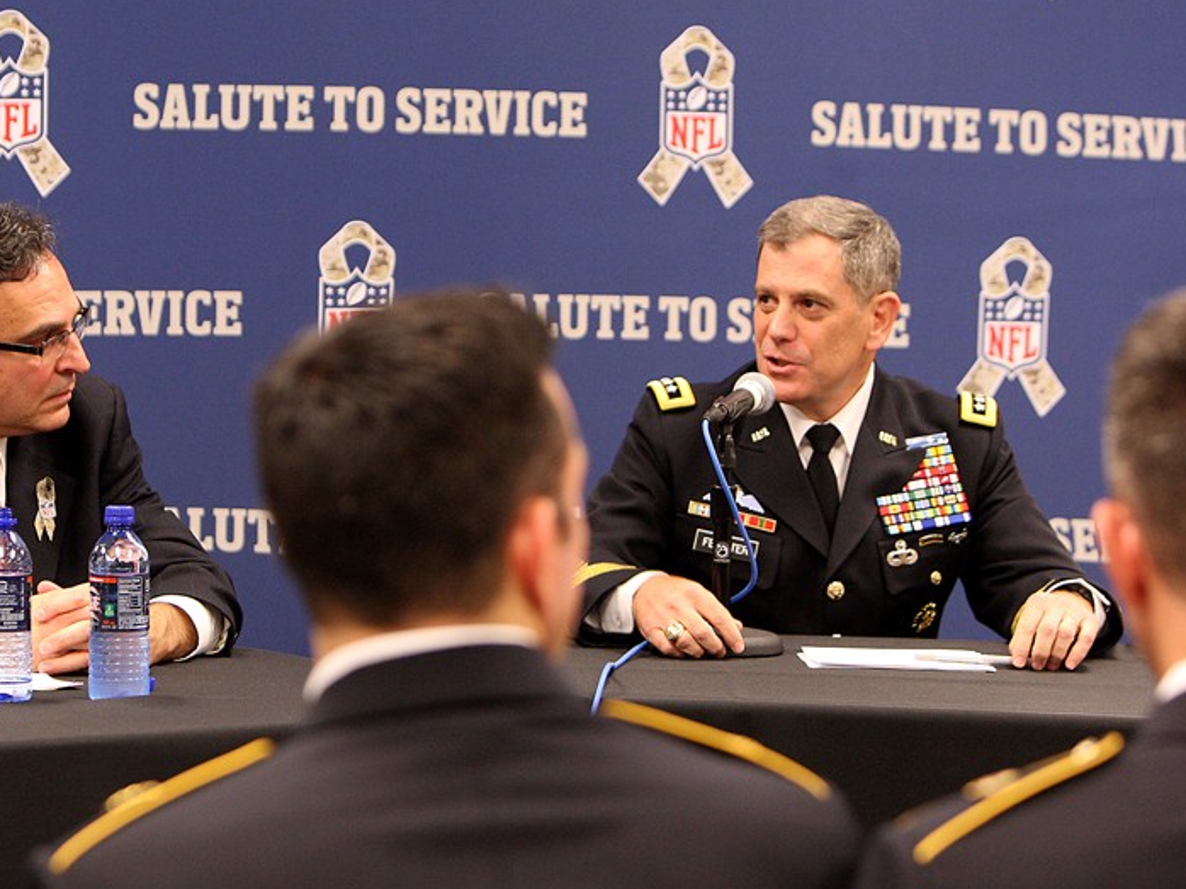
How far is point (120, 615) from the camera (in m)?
4.535
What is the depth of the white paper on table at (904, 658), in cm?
507.8
